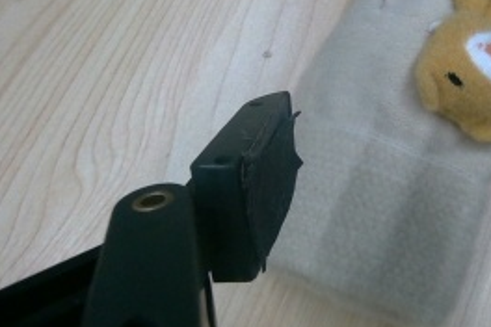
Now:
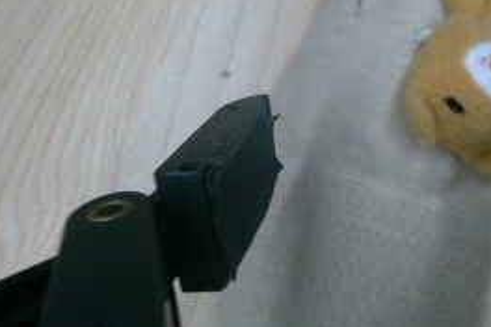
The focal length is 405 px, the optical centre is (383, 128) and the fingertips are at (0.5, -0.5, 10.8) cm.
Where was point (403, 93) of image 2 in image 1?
[414, 69]
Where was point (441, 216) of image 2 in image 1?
[440, 170]
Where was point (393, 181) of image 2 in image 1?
[402, 139]
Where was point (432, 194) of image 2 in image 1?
[433, 152]
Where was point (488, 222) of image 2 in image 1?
[478, 179]
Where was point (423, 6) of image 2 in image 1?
[435, 3]
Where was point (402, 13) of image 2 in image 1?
[418, 8]
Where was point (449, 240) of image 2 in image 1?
[444, 190]
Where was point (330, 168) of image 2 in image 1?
[351, 126]
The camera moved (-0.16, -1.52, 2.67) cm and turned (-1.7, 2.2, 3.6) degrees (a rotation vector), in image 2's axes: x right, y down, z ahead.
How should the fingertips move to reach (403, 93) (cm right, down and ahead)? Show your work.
Same point in image 1: (414, 69)
Lens distortion: small
Without the rotation = (414, 69) rotated by (1.7, -2.2, -3.6) degrees = (394, 55)
Shift in y = 55 − 93 = -38 px
Pixels from centre = 55 − 128 = -73 px
Depth = (focal length × move down − pixels from centre × move ahead) / shift = (405 × (-1.52) − (-73) × 2.67) / (-38) = (-615.6 − (-194.91)) / (-38) = -420.69 / (-38) = 11.1 cm
Right of the camera = (x − centre x) × depth / focal length = (403 − 383) × 11.1 / 405 = 0.5 cm
Down from the camera = (y − centre y) × depth / focal length = (93 − 128) × 11.1 / 405 = -1.0 cm
Offset = (right, down, depth) − fingertips = (0.5, -1.0, 11.1) − (0.5, -0.5, 10.8) = (0.0, -0.5, 0.3) cm
Between the fingers? yes
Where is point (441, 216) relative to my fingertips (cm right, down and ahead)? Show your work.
Same point in image 1: (440, 170)
Lens distortion: small
Without the rotation = (440, 170) rotated by (1.7, -2.2, -3.6) degrees = (426, 155)
Shift in y = 155 − 216 = -61 px
Pixels from centre = 155 − 128 = 27 px
Depth = (focal length × move down − pixels from centre × move ahead) / shift = (405 × (-1.52) − 27 × 2.67) / (-61) = (-615.6 − 72.09) / (-61) = -687.69 / (-61) = 11.3 cm
Right of the camera = (x − centre x) × depth / focal length = (441 − 383) × 11.3 / 405 = 1.6 cm
Down from the camera = (y − centre y) × depth / focal length = (216 − 128) × 11.3 / 405 = 2.5 cm
Offset = (right, down, depth) − fingertips = (1.6, 2.5, 11.3) − (0.5, -0.5, 10.8) = (1.1, 3.0, 0.5) cm
Between the fingers? no
